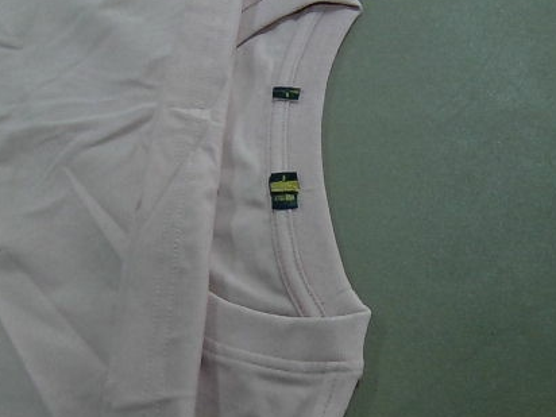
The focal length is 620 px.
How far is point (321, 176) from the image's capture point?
0.269m

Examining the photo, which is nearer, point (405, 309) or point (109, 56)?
point (405, 309)

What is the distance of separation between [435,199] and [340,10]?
11.2cm

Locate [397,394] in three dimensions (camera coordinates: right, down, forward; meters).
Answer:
(0.043, 0.068, 0.222)

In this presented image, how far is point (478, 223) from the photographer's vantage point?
0.816ft

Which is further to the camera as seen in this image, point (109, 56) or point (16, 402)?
point (109, 56)

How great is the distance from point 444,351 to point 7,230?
191 mm

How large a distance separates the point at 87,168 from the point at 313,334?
0.130 metres

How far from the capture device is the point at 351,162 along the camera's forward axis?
270mm

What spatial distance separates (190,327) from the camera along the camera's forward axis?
0.798 ft

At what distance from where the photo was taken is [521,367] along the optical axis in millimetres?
221

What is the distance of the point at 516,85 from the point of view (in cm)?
27.6

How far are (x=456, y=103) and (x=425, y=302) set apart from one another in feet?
0.309

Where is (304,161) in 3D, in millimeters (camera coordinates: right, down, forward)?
(11, -20, 273)

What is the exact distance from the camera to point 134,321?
24.7 centimetres

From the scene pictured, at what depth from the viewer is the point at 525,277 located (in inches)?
9.29

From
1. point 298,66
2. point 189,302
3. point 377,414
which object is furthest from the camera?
point 298,66

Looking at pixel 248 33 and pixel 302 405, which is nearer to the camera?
pixel 302 405

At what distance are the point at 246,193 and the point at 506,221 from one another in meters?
0.108

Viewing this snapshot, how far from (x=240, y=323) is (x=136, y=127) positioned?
0.109 m

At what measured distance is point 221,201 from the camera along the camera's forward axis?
0.885 feet

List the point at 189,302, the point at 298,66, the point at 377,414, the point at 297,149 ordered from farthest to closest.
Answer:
the point at 298,66 → the point at 297,149 → the point at 189,302 → the point at 377,414

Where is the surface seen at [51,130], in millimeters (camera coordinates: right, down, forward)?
(-106, -36, 298)
